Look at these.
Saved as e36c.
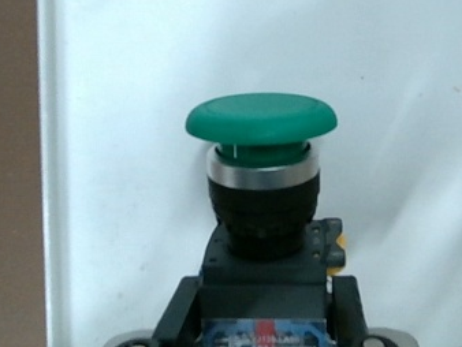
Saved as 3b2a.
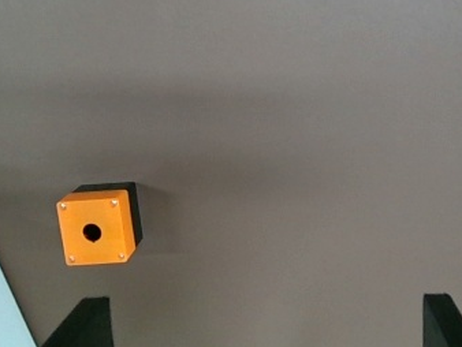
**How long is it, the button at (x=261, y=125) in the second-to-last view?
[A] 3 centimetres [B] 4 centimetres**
B

